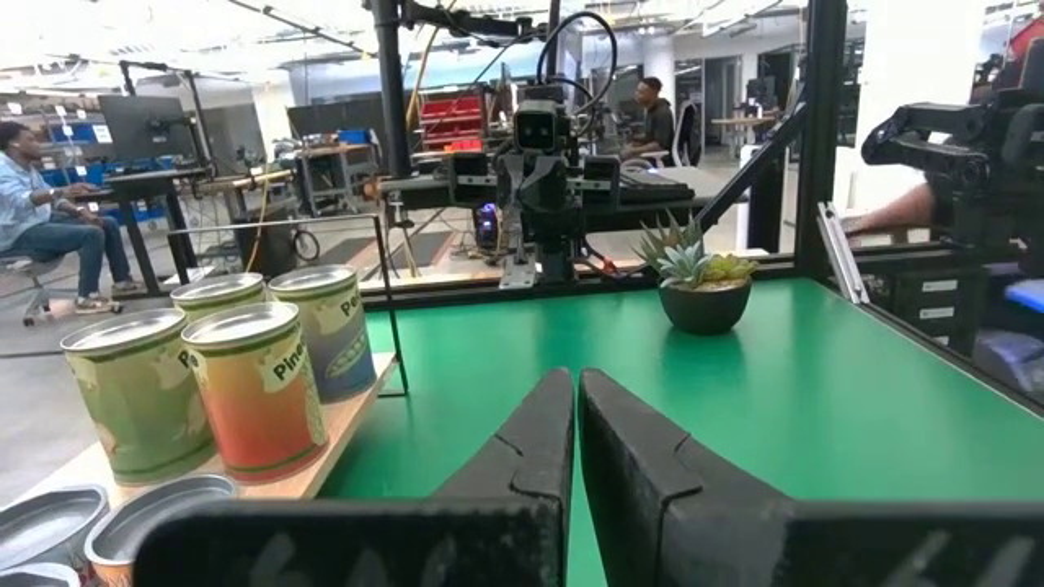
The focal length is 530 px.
Judging from the image, the round can at (248, 351) is about 113 millimeters long.
